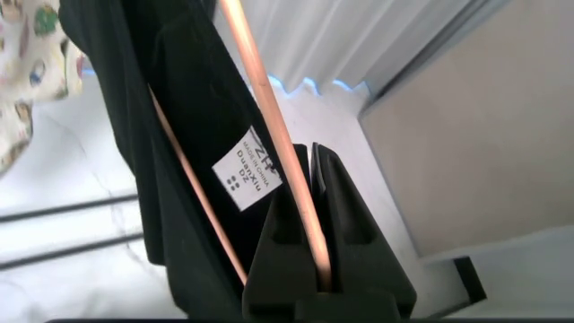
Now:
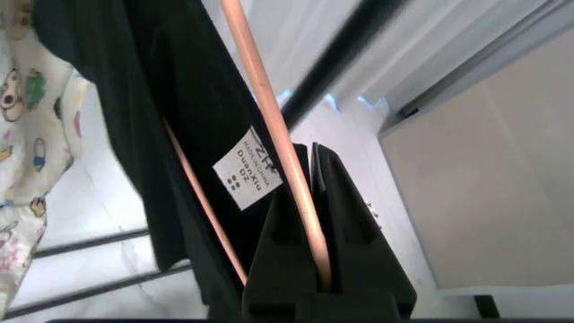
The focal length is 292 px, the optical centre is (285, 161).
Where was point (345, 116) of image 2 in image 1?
[326, 99]
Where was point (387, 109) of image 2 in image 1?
[367, 92]
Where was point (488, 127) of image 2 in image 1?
[453, 96]
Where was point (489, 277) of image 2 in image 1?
[464, 240]
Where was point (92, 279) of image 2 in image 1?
[83, 239]
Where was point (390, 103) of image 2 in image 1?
[370, 87]
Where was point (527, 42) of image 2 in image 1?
[483, 15]
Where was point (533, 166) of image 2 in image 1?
[494, 127]
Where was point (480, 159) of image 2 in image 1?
[448, 126]
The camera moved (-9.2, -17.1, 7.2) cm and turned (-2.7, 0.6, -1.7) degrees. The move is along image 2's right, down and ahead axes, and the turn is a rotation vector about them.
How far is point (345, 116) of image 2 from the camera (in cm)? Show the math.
Match in image 1: (326, 99)
Lens distortion: small
With the camera's turn undone = (326, 99) rotated by (2.7, -0.6, 1.7) degrees = (325, 86)
Parallax in y = 86 - 116 = -30 px
Pixels from centre = 86 - 161 = -75 px
Depth = (focal length * move down - pixels from centre * move ahead) / parallax = (292 * (-17.1) - (-75) * 7.2) / (-30) = (-4993.2 - (-540)) / (-30) = -4453.2 / (-30) = 148.4 cm
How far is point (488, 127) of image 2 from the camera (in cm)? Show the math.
Match in image 1: (453, 96)
Lens distortion: small
With the camera's turn undone = (453, 96) rotated by (2.7, -0.6, 1.7) degrees = (453, 87)
Parallax in y = 87 - 127 = -40 px
Pixels from centre = 87 - 161 = -74 px
Depth = (focal length * move down - pixels from centre * move ahead) / parallax = (292 * (-17.1) - (-74) * 7.2) / (-40) = (-4993.2 - (-532.8)) / (-40) = -4460.4 / (-40) = 111.5 cm
